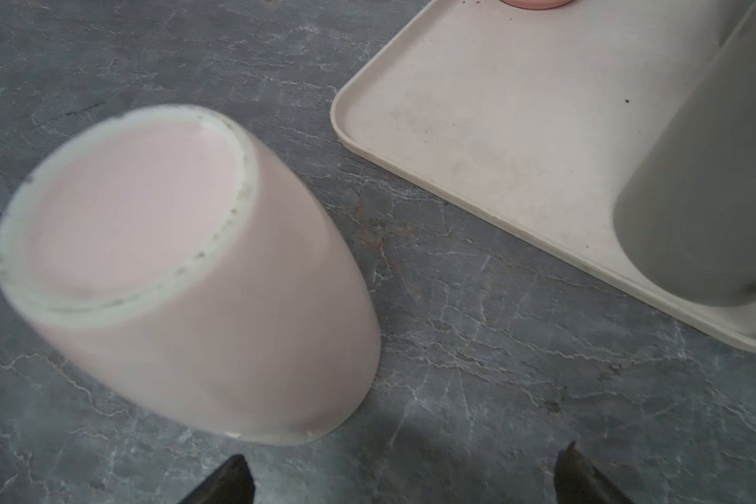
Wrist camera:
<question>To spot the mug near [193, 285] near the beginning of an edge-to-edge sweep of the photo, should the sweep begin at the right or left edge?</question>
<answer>left</answer>
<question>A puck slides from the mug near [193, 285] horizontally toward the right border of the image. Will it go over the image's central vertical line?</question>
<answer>yes</answer>
